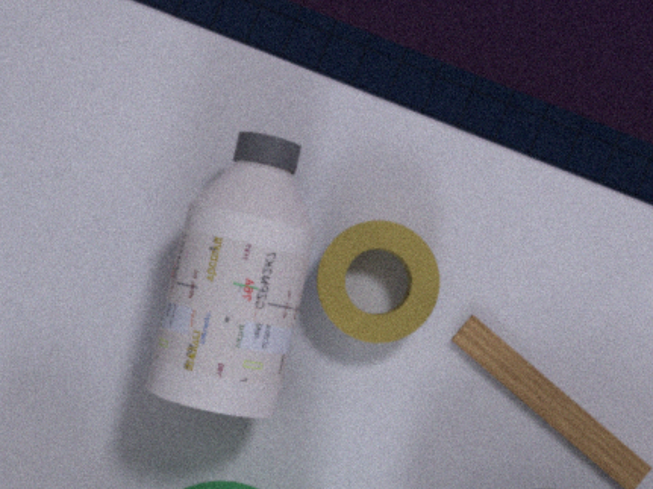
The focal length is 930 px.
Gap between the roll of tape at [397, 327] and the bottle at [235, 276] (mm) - 7 mm
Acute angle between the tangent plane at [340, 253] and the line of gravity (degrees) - 90 degrees
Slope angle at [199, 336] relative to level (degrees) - 18 degrees
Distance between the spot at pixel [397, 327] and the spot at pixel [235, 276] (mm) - 88 mm
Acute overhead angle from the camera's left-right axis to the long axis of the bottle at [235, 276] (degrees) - 77 degrees
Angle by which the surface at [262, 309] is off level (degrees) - 31 degrees
